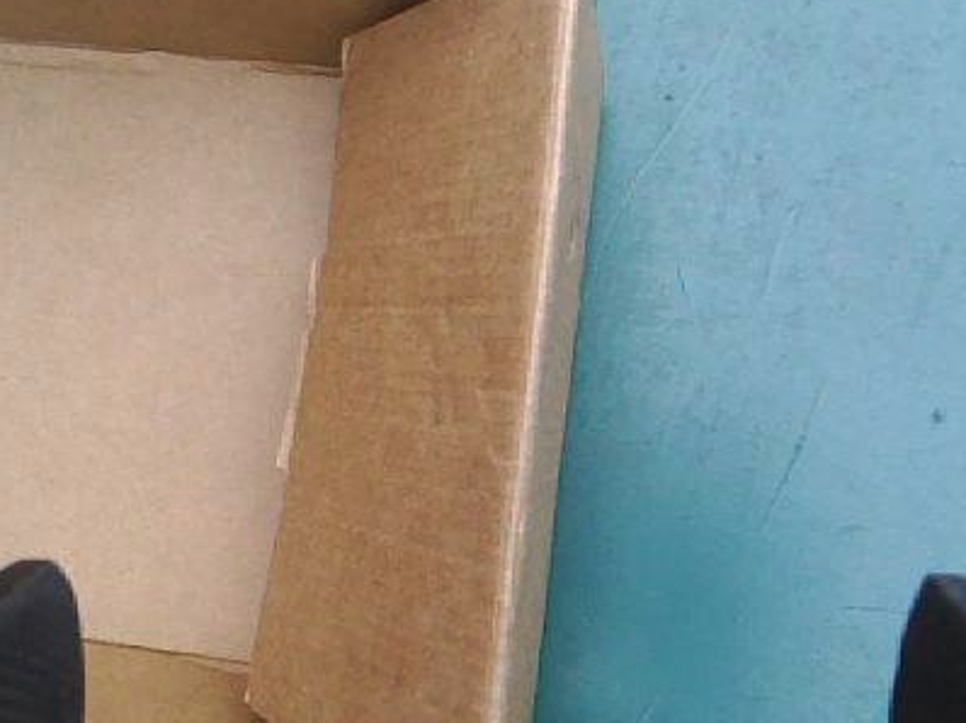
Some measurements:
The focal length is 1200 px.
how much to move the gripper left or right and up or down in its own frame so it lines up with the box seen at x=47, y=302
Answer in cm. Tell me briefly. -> Move 13.2 centimeters left and 4.6 centimeters down.
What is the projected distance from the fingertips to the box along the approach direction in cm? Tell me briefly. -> 24.1 centimeters ahead.
